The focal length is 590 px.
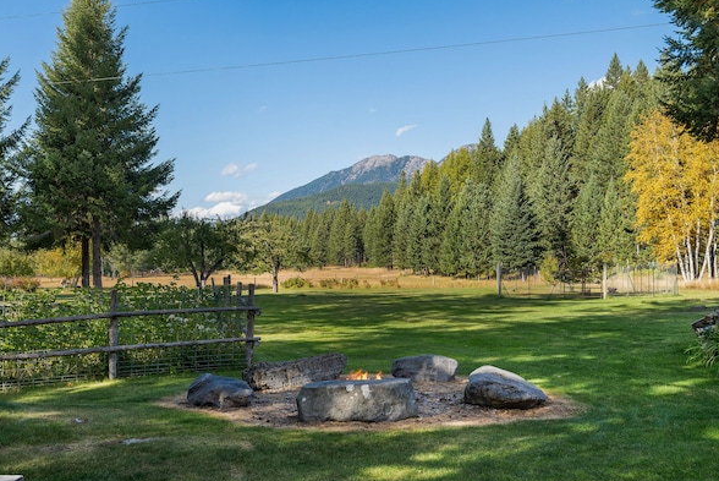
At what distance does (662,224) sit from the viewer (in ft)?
140

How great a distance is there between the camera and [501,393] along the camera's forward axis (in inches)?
335

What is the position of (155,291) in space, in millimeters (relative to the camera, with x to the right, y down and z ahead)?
(-4473, 1130, 13000)

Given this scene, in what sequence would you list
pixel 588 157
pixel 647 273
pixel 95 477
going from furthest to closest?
pixel 588 157, pixel 647 273, pixel 95 477

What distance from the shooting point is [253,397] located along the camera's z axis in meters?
9.58

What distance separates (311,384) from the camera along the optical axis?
827 centimetres

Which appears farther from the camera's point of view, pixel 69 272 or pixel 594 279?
pixel 69 272

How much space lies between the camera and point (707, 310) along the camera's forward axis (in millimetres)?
24232

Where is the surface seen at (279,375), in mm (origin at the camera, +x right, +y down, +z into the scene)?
(-1401, 2357, 10324)

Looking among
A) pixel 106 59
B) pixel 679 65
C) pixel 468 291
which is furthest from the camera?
pixel 468 291

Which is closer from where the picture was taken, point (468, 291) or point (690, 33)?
point (690, 33)

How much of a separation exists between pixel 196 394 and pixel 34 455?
3.01 metres

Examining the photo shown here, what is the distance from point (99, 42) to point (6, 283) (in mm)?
15358

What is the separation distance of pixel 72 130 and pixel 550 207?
1958 inches

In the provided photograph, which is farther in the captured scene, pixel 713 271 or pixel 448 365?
pixel 713 271

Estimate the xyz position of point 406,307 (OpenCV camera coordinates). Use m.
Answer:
(2.67, 3.80, 33.26)

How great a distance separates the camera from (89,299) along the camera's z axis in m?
12.4

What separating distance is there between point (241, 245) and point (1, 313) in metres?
25.4

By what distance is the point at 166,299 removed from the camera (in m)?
13.0

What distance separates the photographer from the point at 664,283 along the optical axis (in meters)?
40.1

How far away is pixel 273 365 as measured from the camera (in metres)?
10.4

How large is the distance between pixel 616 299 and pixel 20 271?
1862 inches

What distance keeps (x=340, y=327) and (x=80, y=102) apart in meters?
20.3
